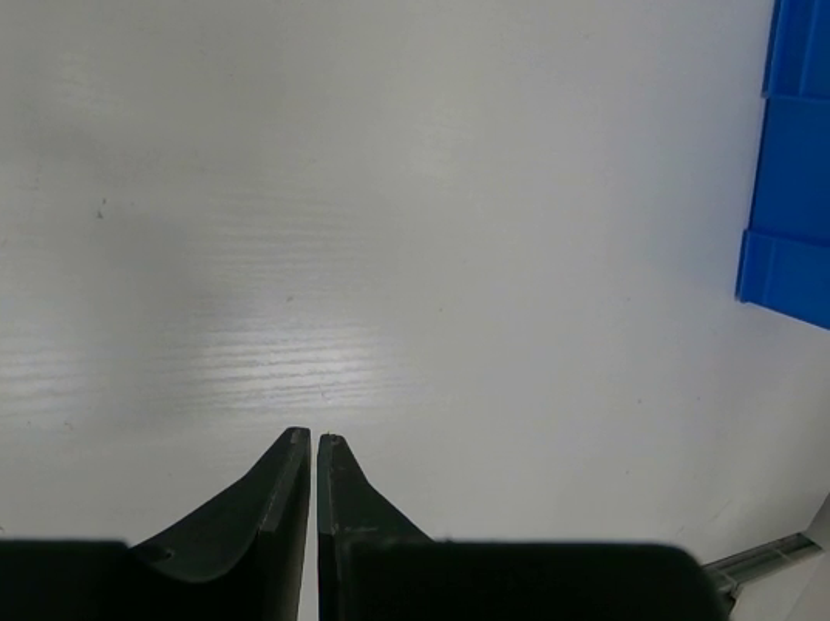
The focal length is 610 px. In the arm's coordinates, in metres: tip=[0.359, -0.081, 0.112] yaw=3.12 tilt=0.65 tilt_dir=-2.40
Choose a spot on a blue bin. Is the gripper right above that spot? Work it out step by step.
Blue bin: pixel (784, 277)
Spot straight below the gripper: (194, 318)
Error right in the picture ≈ 0.351 m
Error up in the picture ≈ -0.023 m, ignoring height (the point only appears above the landing spot because of the viewpoint)
Picture right, in the arm's axes = (cos(yaw), sin(yaw)) = (cos(3.12), sin(3.12)) = (-1.000, 0.022)
Picture up, in the arm's axes = (-sin(yaw), cos(yaw)) = (-0.022, -1.000)
Move = error right · picture right + error up · picture up = 0.351 · (-1.000, 0.022) + (-0.023) · (-0.022, -1.000) = (-0.350, 0.031) m
Target = tip + move = (0.359, -0.081) + (-0.350, 0.031) = (0.009, -0.050) m
Distance to move = √((-0.350)² + 0.031²) = 0.351 m
Lined up (within 0.02 m)? 0.351 ≥ 0.02, so no
